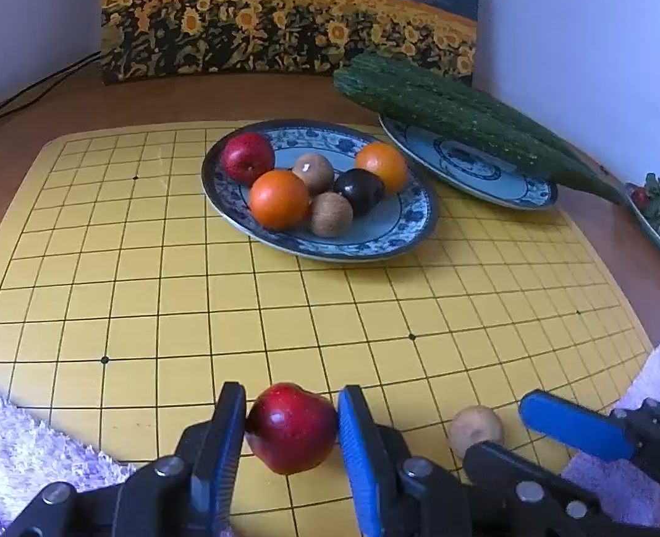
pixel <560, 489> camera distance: 9 centimetres
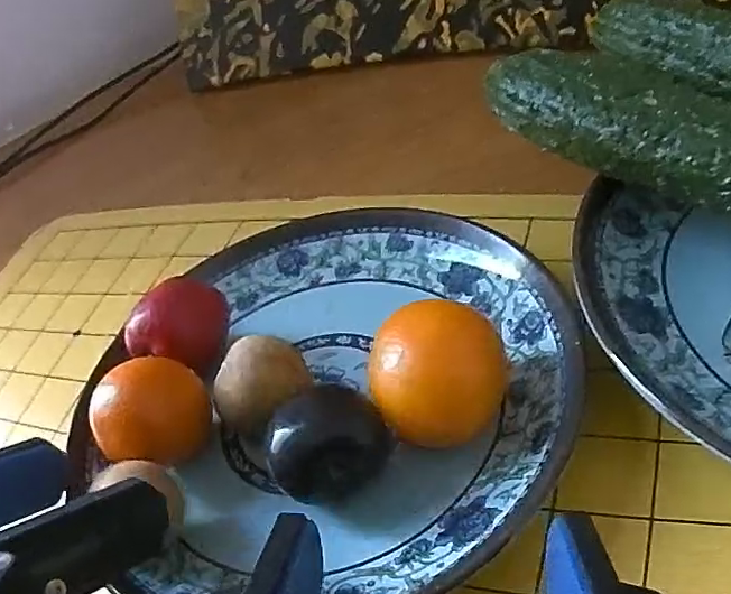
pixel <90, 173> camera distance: 39 centimetres
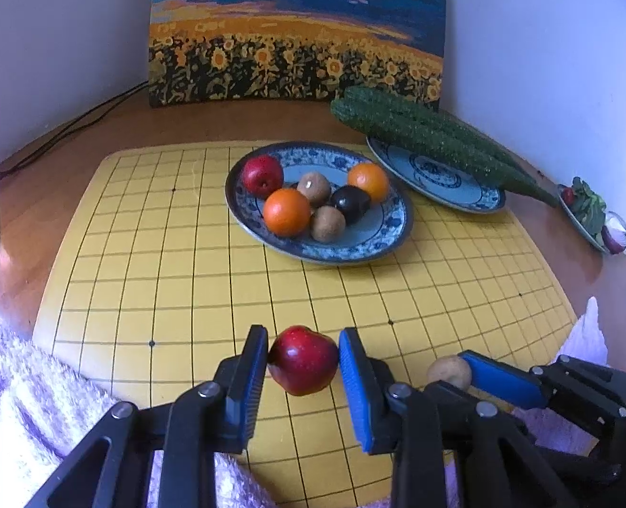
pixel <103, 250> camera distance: 17 centimetres
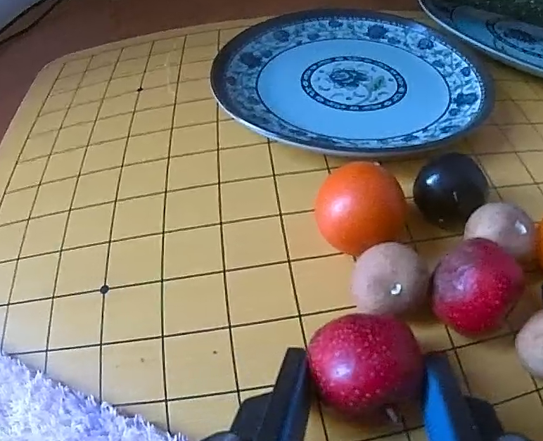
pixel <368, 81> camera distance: 22 centimetres
